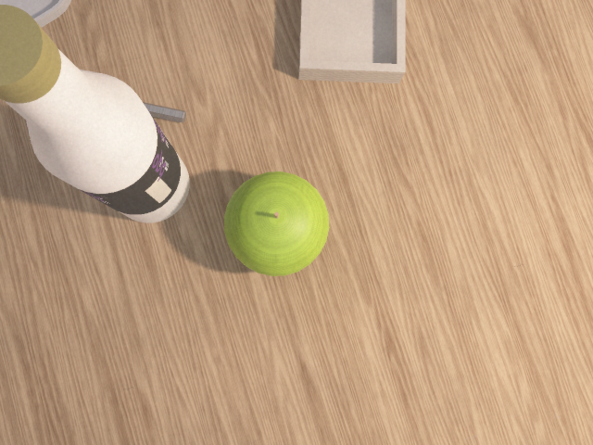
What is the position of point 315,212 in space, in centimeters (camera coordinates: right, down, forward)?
(1.2, -0.6, 36.2)

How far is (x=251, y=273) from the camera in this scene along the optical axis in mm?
413

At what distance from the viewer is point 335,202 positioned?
1.388 feet

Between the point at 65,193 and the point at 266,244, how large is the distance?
6.77 inches

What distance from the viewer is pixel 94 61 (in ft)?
1.417

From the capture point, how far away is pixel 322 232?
14.49 inches

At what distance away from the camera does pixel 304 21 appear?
419 mm

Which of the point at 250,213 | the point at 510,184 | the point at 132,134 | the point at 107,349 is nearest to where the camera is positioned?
the point at 132,134

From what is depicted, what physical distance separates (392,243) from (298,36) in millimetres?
181

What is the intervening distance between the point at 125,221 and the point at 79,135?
176mm

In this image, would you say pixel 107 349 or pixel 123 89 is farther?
pixel 107 349

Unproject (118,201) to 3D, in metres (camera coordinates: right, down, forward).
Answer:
(-0.106, -0.012, 0.326)

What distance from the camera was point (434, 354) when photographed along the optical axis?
16.12 inches

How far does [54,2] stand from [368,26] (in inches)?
9.82

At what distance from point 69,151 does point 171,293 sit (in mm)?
178

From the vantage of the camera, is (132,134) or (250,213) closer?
(132,134)

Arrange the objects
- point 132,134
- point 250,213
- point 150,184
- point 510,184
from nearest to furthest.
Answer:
point 132,134 < point 150,184 < point 250,213 < point 510,184

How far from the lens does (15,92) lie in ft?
0.643

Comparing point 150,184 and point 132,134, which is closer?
point 132,134

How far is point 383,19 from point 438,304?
0.229 m

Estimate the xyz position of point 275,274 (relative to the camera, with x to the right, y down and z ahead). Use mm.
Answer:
(-14, 36, 374)

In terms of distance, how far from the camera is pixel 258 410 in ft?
1.310

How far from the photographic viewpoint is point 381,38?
44.0cm
